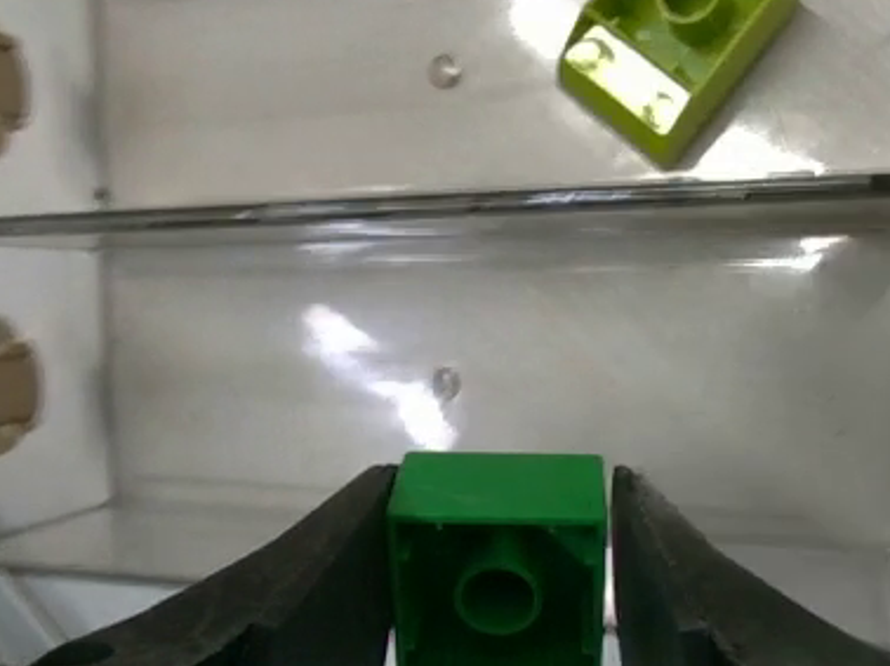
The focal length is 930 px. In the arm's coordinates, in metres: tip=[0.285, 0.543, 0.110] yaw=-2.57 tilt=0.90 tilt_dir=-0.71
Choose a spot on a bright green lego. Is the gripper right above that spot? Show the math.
Bright green lego: at (497, 573)
Going straight down, the gripper lands at: (502, 490)
Error right in the picture ~ 0.004 m
Error up in the picture ~ -0.011 m
Picture right, in the arm's axes = (cos(yaw), sin(yaw)) = (cos(-2.57), sin(-2.57)) = (-0.841, -0.541)
Picture up, in the arm's axes = (-sin(yaw), cos(yaw)) = (0.541, -0.841)
Move = error right * picture right + error up * picture up = 0.004 * (-0.841, -0.541) + (-0.011) * (0.541, -0.841) = (-0.009, 0.007) m
New position = tip + move = (0.285, 0.543) + (-0.009, 0.007) = (0.276, 0.550) m
Distance to move = sqrt((-0.009)**2 + 0.007**2) = 0.011 m
Lined up (within 0.02 m)? 0.011 < 0.02, so yes
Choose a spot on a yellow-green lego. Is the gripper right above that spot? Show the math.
Yellow-green lego: at (683, 15)
Going straight down, the gripper lands at: (502, 490)
Error right in the picture ~ 0.016 m
Error up in the picture ~ 0.094 m
Picture right, in the arm's axes = (cos(yaw), sin(yaw)) = (cos(-2.57), sin(-2.57)) = (-0.841, -0.541)
Picture up, in the arm's axes = (-sin(yaw), cos(yaw)) = (0.541, -0.841)
Move = error right * picture right + error up * picture up = 0.016 * (-0.841, -0.541) + 0.094 * (0.541, -0.841) = (0.037, -0.088) m
New position = tip + move = (0.285, 0.543) + (0.037, -0.088) = (0.322, 0.455) m
Distance to move = sqrt(0.037**2 + (-0.088)**2) = 0.095 m
Lined up (within 0.02 m)? 0.095 >= 0.02, so no
